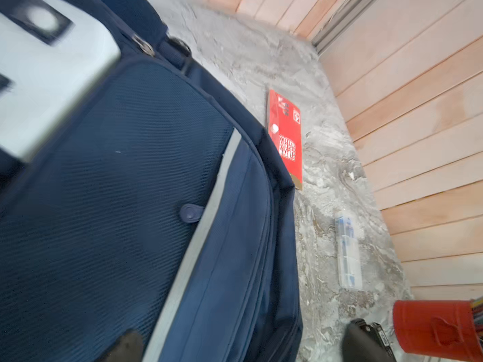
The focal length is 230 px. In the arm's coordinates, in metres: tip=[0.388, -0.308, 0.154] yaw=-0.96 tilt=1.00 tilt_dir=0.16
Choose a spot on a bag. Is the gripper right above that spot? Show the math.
Bag: at (106, 202)
Where the gripper would land: (169, 328)
Error right in the image ≈ -0.053 m
Error up in the image ≈ 0.073 m
Image right, in the arm's axes = (cos(yaw), sin(yaw)) = (cos(-0.96), sin(-0.96)) = (0.574, -0.819)
Image up, in the arm's axes = (-sin(yaw), cos(yaw)) = (0.819, 0.574)
Move = error right × image right + error up × image up = -0.053 × (0.574, -0.819) + 0.073 × (0.819, 0.574) = (0.029, 0.085) m
Target = tip + move = (0.388, -0.308) + (0.029, 0.085) = (0.417, -0.223) m
Length of the move = √(0.029² + 0.085²) = 0.090 m
Lined up (within 0.02 m)? 0.090 ≥ 0.02, so no
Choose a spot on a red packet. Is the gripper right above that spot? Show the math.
Red packet: at (283, 111)
Where the gripper would land: (169, 328)
Error right in the image ≈ 0.182 m
Error up in the image ≈ 0.311 m
Image right, in the arm's axes = (cos(yaw), sin(yaw)) = (cos(-0.96), sin(-0.96)) = (0.574, -0.819)
Image up, in the arm's axes = (-sin(yaw), cos(yaw)) = (0.819, 0.574)
Move = error right × image right + error up × image up = 0.182 × (0.574, -0.819) + 0.311 × (0.819, 0.574) = (0.359, 0.029) m
Target = tip + move = (0.388, -0.308) + (0.359, 0.029) = (0.747, -0.279) m
Length of the move = √(0.359² + 0.029²) = 0.360 m
Lined up (within 0.02 m)? 0.360 ≥ 0.02, so no
